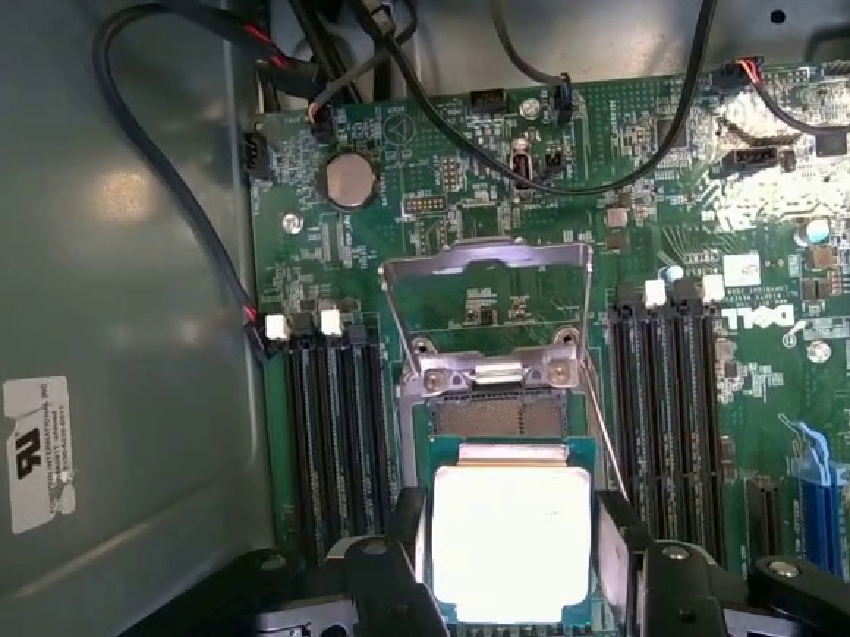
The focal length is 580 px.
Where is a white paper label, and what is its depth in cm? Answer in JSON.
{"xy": [38, 451], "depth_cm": 11.7}
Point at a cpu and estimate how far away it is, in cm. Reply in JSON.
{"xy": [513, 541], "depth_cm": 14.2}
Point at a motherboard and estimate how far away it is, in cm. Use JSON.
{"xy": [438, 207], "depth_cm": 22.0}
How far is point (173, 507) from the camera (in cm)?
16.5
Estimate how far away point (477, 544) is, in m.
0.142
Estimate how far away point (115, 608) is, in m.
0.138
